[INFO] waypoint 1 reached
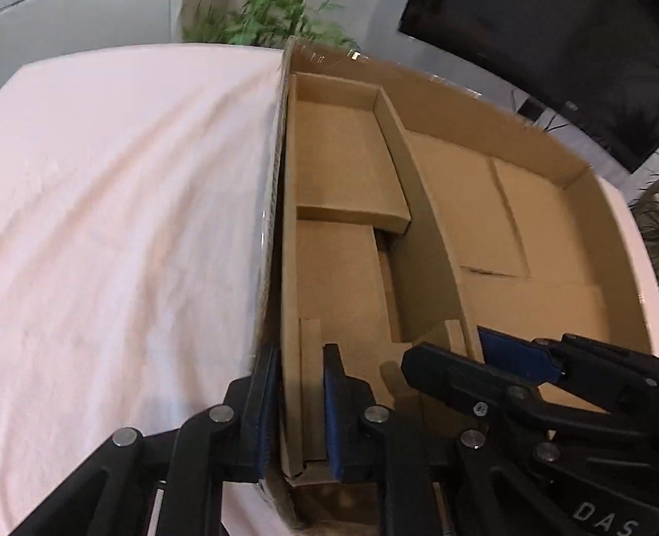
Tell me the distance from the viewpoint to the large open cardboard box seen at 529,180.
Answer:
35.8 cm.
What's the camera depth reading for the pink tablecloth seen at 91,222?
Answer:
20.2 cm.
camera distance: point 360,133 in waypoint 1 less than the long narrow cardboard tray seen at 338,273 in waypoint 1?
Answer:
No.
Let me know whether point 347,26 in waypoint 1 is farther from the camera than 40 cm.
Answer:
Yes.
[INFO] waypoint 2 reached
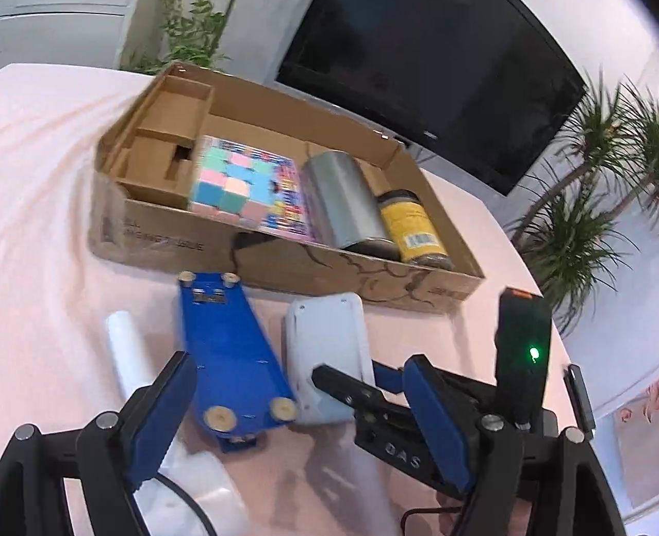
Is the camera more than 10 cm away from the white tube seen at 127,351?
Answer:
Yes.
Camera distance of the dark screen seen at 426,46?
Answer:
74.2 cm.
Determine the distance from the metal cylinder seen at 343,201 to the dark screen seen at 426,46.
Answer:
77.2 cm.
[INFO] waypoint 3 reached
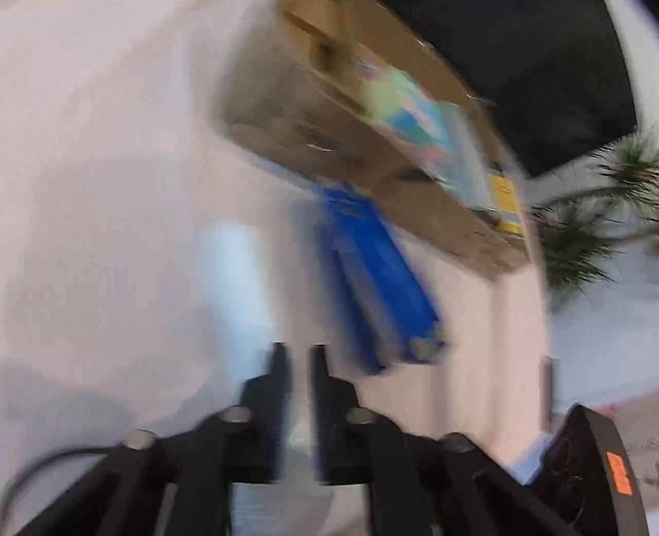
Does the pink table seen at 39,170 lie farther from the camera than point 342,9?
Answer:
No.
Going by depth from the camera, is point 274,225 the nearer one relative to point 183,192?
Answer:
No.
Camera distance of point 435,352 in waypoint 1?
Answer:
11.9 cm.
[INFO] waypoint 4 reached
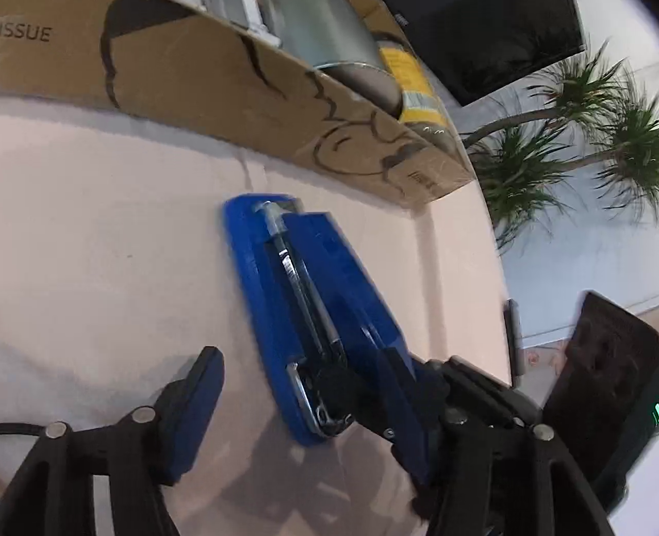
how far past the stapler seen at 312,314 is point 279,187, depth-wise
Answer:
4.5 cm.
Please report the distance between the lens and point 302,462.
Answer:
13.3 cm.
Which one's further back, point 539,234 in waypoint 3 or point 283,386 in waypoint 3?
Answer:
Point 539,234 in waypoint 3.
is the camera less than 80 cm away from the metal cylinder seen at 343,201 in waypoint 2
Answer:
Yes.
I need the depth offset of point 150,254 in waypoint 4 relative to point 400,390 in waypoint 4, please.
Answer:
2.5 cm.
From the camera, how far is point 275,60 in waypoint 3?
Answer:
16.4 cm.
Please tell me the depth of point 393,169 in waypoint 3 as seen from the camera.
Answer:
23.4 cm.
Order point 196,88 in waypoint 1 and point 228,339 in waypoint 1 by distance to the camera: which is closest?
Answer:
Point 228,339 in waypoint 1.
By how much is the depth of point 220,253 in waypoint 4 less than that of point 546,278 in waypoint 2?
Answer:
96.6 cm.
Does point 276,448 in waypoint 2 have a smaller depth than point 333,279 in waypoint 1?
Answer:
No.
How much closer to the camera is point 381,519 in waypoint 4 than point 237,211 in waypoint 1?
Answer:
8.0 cm.
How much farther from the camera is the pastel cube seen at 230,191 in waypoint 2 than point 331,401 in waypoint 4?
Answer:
8.5 cm.
